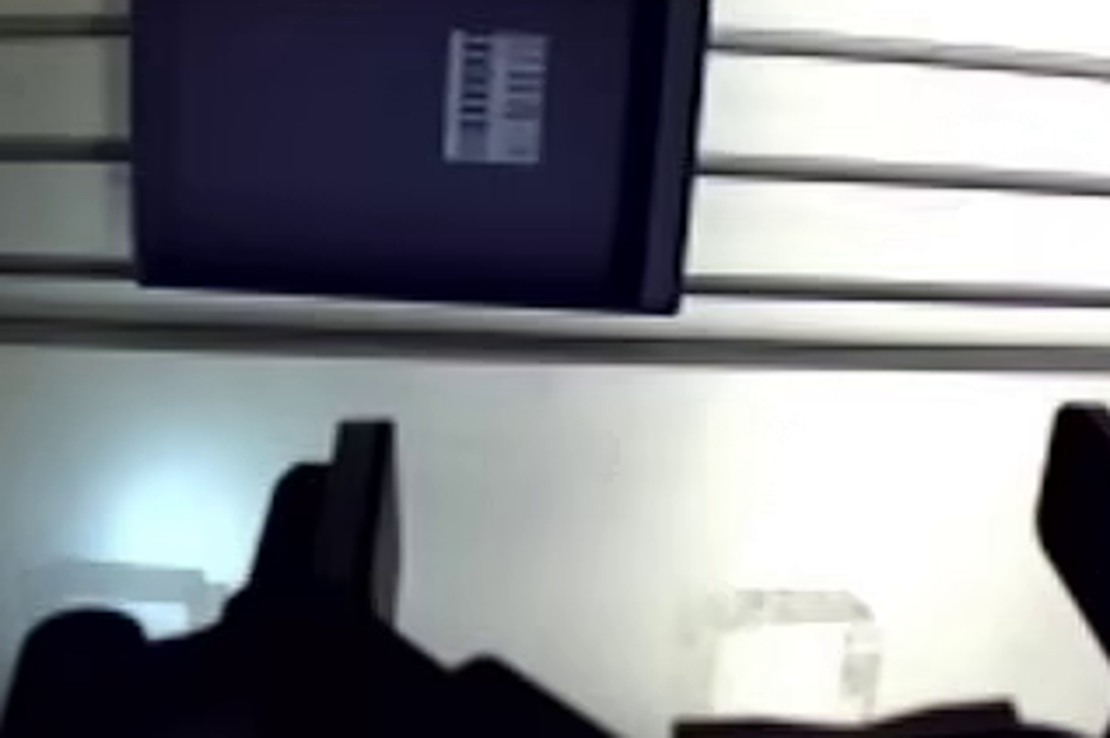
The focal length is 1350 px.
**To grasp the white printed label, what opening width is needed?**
I'd estimate 3.7 centimetres.

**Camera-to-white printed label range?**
Around 50.8 centimetres.

